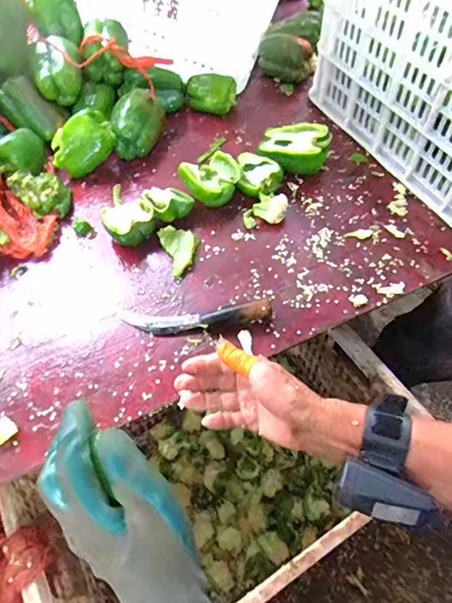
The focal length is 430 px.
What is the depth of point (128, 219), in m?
0.634
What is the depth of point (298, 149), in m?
0.707
